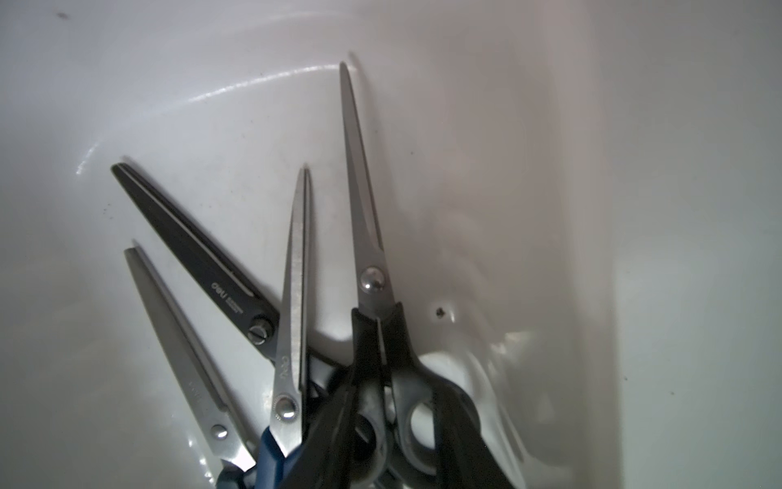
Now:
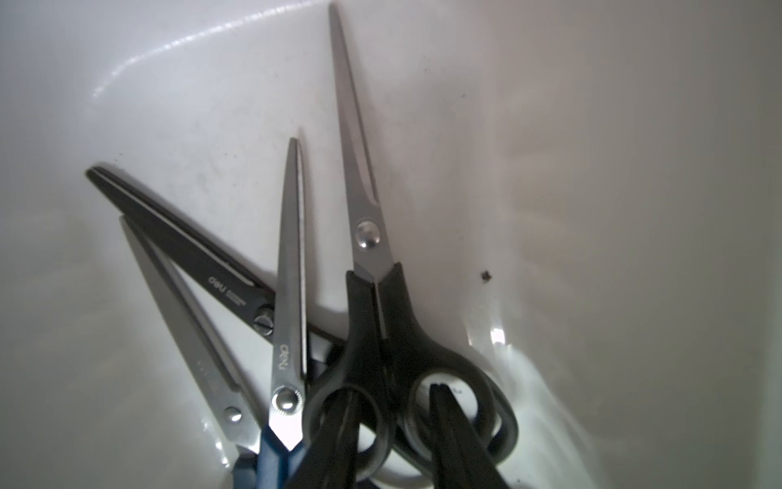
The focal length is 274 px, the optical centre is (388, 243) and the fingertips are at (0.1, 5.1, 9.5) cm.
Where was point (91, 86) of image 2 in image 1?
[84, 147]
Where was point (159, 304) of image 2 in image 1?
[153, 322]
